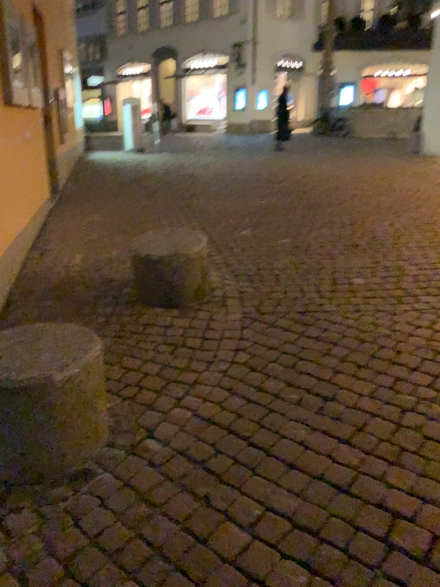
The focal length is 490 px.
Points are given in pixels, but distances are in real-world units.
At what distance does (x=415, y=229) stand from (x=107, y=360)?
3.27 metres

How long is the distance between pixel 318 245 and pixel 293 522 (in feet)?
9.65

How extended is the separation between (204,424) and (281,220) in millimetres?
3242

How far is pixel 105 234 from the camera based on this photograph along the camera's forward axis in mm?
4449

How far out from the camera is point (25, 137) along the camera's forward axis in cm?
380

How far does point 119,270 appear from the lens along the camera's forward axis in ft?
11.8

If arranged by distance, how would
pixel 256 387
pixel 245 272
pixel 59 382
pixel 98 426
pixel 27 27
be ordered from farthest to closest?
1. pixel 27 27
2. pixel 245 272
3. pixel 256 387
4. pixel 98 426
5. pixel 59 382

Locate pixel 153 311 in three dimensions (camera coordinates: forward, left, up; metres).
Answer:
(2.97, 0.40, -0.15)

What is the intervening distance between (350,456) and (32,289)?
2.31 m

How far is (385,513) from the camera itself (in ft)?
5.03

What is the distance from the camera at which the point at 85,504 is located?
5.41 feet

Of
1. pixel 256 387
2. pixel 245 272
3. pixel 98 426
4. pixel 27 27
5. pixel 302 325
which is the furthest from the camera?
pixel 27 27

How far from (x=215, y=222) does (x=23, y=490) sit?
355 centimetres

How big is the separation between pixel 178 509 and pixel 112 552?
24 centimetres

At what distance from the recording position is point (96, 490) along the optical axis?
5.59 ft

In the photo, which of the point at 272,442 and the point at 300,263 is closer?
the point at 272,442

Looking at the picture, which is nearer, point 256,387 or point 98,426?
point 98,426

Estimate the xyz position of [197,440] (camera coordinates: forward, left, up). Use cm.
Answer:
(193, 9, -61)

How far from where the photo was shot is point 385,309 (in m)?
2.94

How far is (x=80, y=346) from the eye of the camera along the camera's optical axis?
1.82 meters

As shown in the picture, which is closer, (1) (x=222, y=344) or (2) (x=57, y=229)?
(1) (x=222, y=344)

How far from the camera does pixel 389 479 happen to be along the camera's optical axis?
65.6 inches

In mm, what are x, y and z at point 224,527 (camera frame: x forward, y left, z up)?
(1530, -17, -754)
